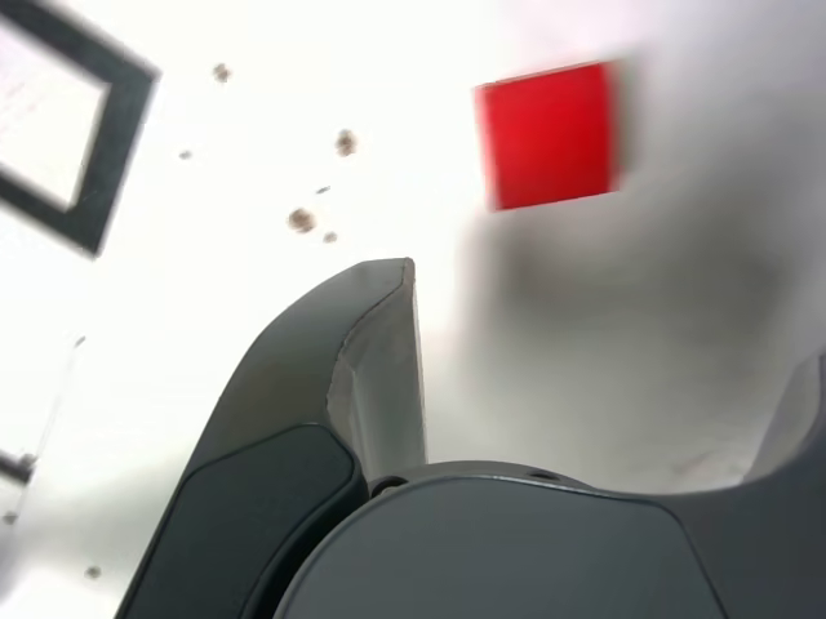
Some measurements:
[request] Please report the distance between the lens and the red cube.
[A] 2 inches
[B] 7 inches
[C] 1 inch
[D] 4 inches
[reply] B
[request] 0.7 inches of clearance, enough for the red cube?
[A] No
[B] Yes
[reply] A
